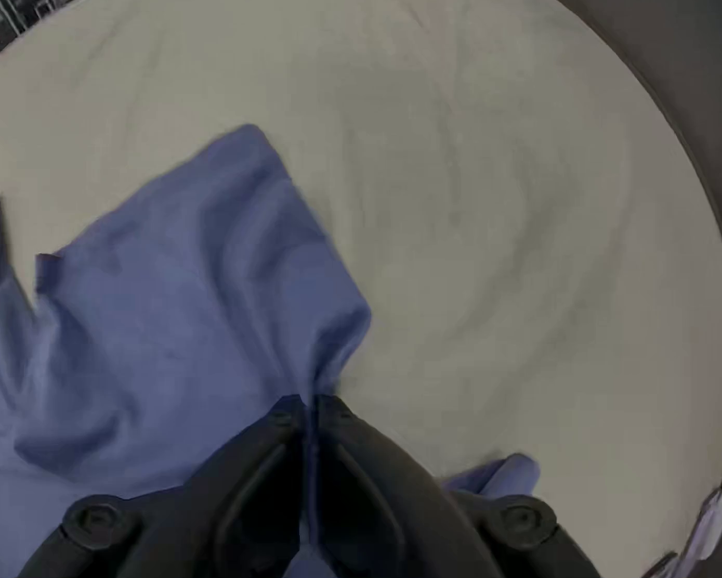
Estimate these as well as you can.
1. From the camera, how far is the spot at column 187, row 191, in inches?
roughly 6.6 inches
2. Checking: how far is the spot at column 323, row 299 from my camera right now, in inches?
roughly 6.6 inches
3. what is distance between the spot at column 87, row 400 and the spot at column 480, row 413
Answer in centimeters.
roughly 25.7 centimeters
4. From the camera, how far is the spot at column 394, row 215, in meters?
roughly 0.151 meters
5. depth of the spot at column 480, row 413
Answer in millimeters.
roughly 137 millimeters
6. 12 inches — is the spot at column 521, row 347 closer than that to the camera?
yes
